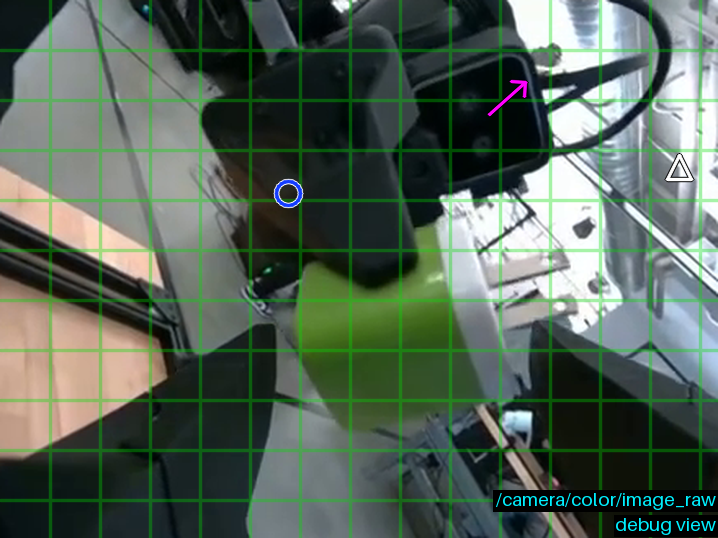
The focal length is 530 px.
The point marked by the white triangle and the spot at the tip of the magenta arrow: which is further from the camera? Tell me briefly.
Looks like the point marked by the white triangle.

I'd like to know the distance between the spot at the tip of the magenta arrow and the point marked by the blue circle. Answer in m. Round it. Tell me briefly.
Just about 0.1m.

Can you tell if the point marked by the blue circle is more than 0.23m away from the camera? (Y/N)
N

